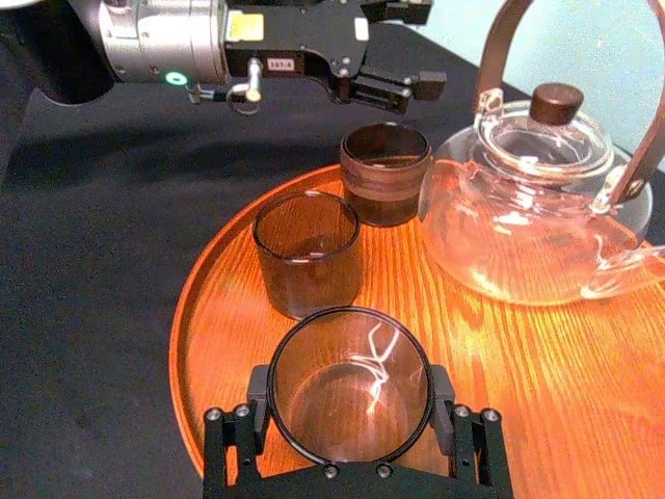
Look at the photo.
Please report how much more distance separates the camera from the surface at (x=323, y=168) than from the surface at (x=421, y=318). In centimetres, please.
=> 10.5 cm.
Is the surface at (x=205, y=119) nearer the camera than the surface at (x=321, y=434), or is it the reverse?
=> The surface at (x=321, y=434).
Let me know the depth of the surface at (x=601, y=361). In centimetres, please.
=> 24.1 cm.
